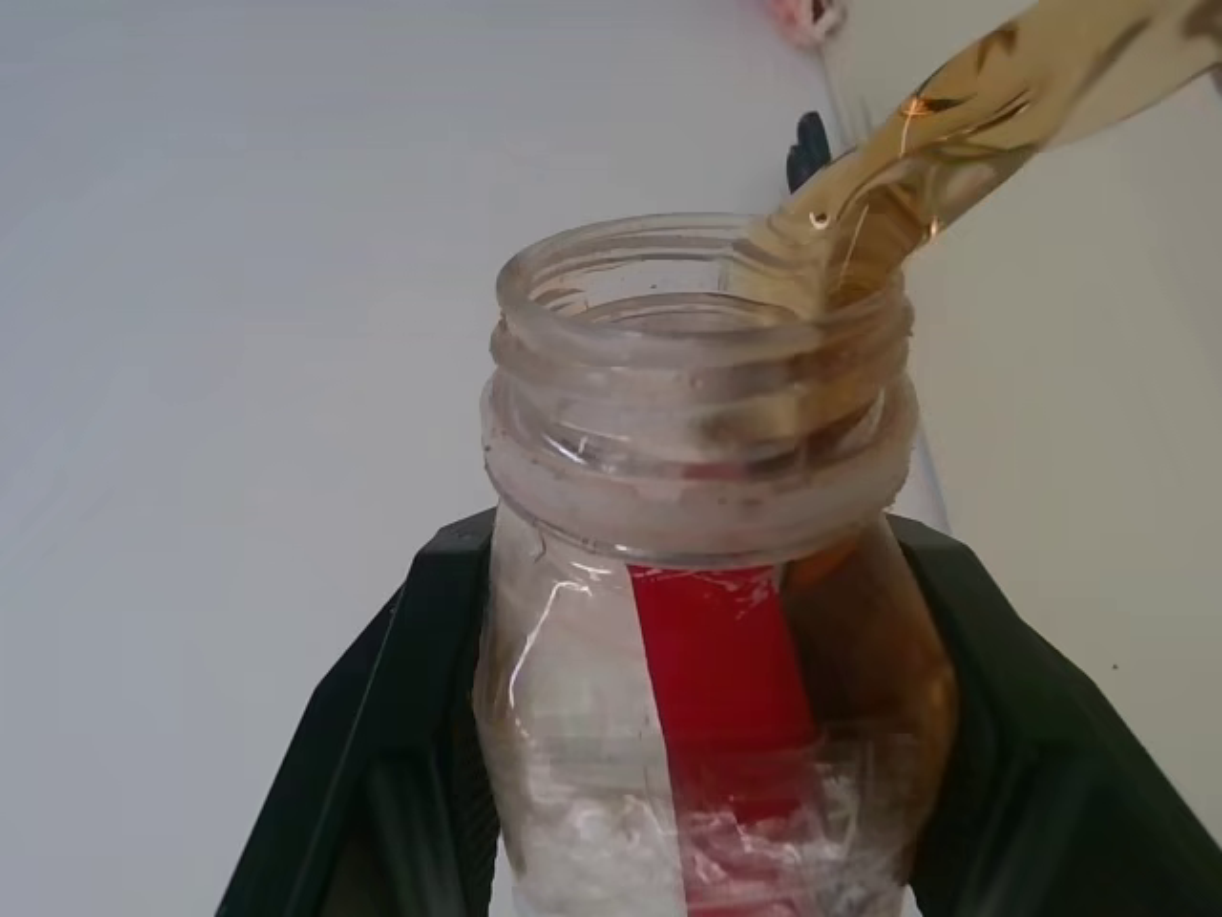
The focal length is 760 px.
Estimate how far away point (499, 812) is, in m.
0.072
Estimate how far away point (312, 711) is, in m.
0.065
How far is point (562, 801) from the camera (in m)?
0.066
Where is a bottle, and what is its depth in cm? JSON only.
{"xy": [707, 600], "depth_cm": 6.3}
